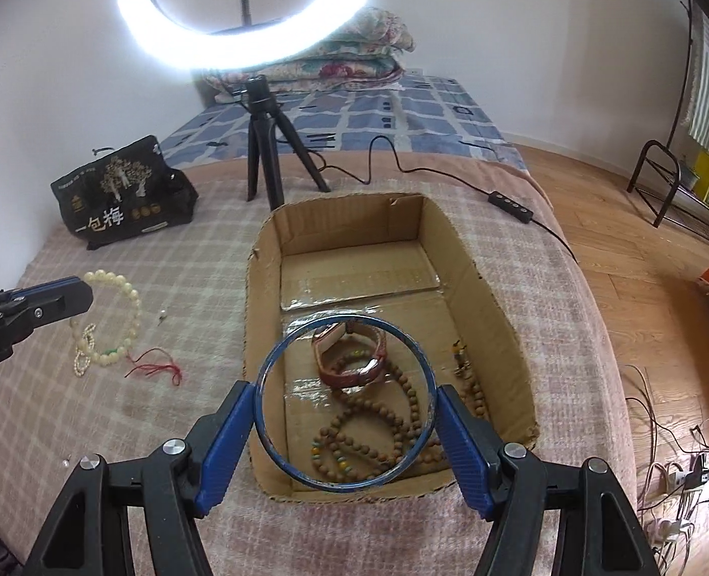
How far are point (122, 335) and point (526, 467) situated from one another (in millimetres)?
371

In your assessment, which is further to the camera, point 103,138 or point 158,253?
point 103,138

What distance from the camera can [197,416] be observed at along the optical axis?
219mm

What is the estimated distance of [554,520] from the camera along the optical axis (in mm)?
149

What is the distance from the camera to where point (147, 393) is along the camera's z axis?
230 mm

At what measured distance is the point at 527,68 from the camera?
1.08 m

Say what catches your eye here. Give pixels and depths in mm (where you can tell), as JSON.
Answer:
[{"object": "thin blue bangle", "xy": [346, 400]}, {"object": "reddish coiled bracelet", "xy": [364, 365]}, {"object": "red cord", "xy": [155, 366]}, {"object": "pale yellow bead bracelet", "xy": [124, 301]}, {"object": "glowing ring light", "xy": [247, 8]}, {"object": "cardboard box", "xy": [257, 337], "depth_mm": 214}]

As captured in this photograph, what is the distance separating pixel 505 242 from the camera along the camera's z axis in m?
0.35

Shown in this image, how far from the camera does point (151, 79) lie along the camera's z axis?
2.135 feet

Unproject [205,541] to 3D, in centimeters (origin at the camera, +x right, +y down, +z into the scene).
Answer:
(-10.7, 18.4, 15.0)

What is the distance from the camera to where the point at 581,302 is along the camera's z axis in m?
0.28

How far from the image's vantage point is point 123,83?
54.6cm

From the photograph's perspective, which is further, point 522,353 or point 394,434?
point 394,434

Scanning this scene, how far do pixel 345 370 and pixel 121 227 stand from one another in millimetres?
411

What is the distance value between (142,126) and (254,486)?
991mm

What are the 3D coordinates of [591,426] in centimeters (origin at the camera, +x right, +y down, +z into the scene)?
(21.1, 11.7, 19.4)

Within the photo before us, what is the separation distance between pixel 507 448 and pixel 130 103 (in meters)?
1.04

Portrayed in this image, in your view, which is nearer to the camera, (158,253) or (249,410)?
(249,410)
